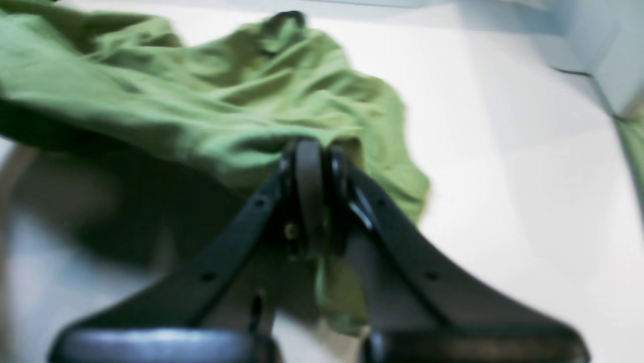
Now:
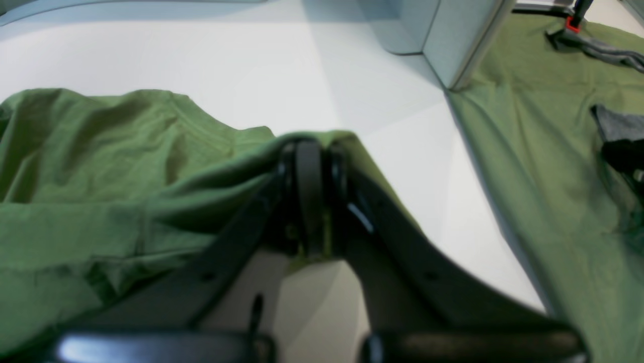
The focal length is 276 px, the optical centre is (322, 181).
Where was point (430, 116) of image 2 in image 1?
[595, 141]
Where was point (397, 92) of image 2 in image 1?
[558, 110]
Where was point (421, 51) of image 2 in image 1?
[590, 72]
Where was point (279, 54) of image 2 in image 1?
[436, 54]
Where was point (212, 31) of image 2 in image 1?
[373, 25]
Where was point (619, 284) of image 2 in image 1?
out of view
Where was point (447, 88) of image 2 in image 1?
[616, 116]
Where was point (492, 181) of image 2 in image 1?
out of view
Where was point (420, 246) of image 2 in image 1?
on the gripper
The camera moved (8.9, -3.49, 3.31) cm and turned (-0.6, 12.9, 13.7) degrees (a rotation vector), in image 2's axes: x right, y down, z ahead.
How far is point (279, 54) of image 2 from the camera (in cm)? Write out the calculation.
Same point in image 1: (436, 54)
Lens distortion: small
Without the rotation = (436, 54) rotated by (0.6, -12.9, -13.7) degrees = (338, 42)
Disparity in x = 338 - 279 = 59 px
Pixels from centre = 338 - 322 = 16 px
Depth = (focal length * move right - pixels from centre * move ahead) / disparity = (276 * 8.9 - 16 * 3.31) / 59 = (2456.4 - 52.96) / 59 = 2403.44 / 59 = 40.7 cm
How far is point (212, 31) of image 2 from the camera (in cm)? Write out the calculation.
Same point in image 1: (373, 25)
Lens distortion: small
Without the rotation = (373, 25) rotated by (0.6, -12.9, -13.7) degrees = (272, 21)
Disparity in x = 272 - 212 = 60 px
Pixels from centre = 272 - 322 = -50 px
Depth = (focal length * move right - pixels from centre * move ahead) / disparity = (276 * 8.9 - (-50) * 3.31) / 60 = (2456.4 - (-165.5)) / 60 = 2621.9 / 60 = 43.7 cm
